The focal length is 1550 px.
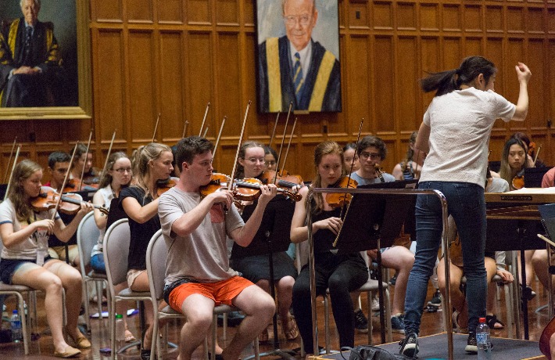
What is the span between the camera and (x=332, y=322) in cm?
1142

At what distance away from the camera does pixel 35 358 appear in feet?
31.7

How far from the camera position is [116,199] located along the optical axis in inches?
382

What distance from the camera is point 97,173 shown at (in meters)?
14.8

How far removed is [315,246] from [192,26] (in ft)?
30.1

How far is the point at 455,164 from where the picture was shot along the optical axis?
276 inches

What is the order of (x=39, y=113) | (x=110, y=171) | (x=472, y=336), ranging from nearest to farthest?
(x=472, y=336)
(x=110, y=171)
(x=39, y=113)

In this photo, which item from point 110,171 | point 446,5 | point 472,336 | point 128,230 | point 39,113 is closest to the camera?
point 472,336

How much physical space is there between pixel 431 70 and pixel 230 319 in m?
10.1

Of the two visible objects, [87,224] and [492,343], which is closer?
[492,343]

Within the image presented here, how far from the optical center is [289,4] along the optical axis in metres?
18.6

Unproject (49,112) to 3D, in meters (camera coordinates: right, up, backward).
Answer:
(-2.42, 0.72, -16.41)

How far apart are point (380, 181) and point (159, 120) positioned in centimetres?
736

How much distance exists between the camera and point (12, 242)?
9746 millimetres

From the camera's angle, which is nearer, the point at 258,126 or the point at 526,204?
the point at 526,204

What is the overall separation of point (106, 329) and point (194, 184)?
3440 mm

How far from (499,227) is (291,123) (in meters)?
10.3

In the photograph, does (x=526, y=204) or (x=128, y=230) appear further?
(x=128, y=230)

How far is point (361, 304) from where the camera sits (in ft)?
41.0

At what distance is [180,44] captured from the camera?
58.7 feet

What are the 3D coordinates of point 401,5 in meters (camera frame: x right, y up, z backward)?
(1.63, 2.30, -20.36)

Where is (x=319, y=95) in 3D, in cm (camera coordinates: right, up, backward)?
(52, 106, -1926)

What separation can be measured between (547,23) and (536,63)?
586mm
